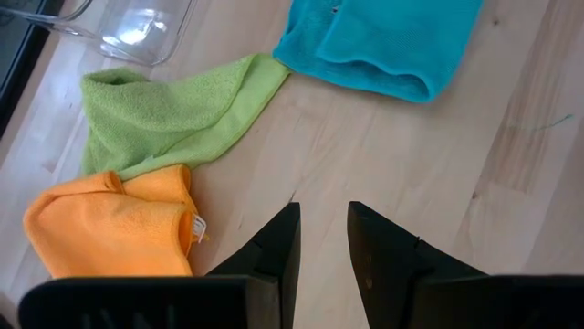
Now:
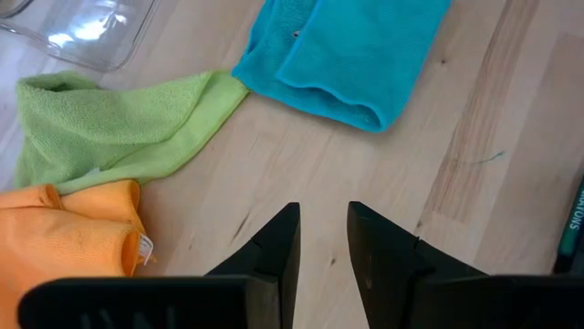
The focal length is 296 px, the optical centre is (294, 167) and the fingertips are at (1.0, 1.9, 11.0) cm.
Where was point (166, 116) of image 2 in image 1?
[211, 102]
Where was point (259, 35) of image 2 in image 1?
[297, 15]
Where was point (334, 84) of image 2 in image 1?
[377, 56]
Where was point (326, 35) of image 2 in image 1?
[365, 7]
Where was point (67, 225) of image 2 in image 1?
[129, 207]
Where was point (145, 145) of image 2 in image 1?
[193, 132]
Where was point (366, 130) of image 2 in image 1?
[413, 101]
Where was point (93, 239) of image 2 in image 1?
[153, 219]
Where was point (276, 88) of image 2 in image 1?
[317, 66]
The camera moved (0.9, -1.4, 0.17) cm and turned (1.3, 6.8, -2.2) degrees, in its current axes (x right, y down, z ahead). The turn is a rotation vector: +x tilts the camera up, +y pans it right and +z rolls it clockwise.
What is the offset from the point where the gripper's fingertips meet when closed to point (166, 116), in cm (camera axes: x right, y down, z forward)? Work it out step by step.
Match in image 1: (211, 102)
Lens distortion: small
Without the rotation = (211, 102) rotated by (-1.3, -6.8, 2.2) degrees = (175, 103)
Shift in y = 103 - 116 = -13 px
Pixels from centre = 103 - 167 = -64 px
Depth = (focal length * move down - pixels from centre * move ahead) / shift = (296 * (-1.4) - (-64) * 0.17) / (-13) = (-414.4 - (-10.88)) / (-13) = -403.52 / (-13) = 31.0 cm
Right of the camera = (x - centre x) * depth / focal length = (166 - 294) * 31.0 / 296 = -13.4 cm
Down from the camera = (y - centre y) * depth / focal length = (116 - 167) * 31.0 / 296 = -5.3 cm
Offset = (right, down, depth) - fingertips = (-13.4, -5.3, 31.0) - (1.0, 1.9, 11.0) = (-14.4, -7.2, 20.0) cm
If I closed now, would that point be between the fingertips? no
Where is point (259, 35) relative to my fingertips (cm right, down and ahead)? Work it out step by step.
Match in image 1: (297, 15)
Lens distortion: small
Without the rotation = (297, 15) rotated by (-1.3, -6.8, 2.2) degrees = (268, 22)
Shift in y = 22 - 35 = -13 px
Pixels from centre = 22 - 167 = -145 px
Depth = (focal length * move down - pixels from centre * move ahead) / shift = (296 * (-1.4) - (-145) * 0.17) / (-13) = (-414.4 - (-24.65)) / (-13) = -389.75 / (-13) = 30.0 cm
Right of the camera = (x - centre x) * depth / focal length = (259 - 294) * 30.0 / 296 = -3.5 cm
Down from the camera = (y - centre y) * depth / focal length = (35 - 167) * 30.0 / 296 = -13.4 cm
Offset = (right, down, depth) - fingertips = (-3.5, -13.4, 30.0) - (1.0, 1.9, 11.0) = (-4.5, -15.3, 19.0) cm
If I closed now, would that point be between the fingertips? no
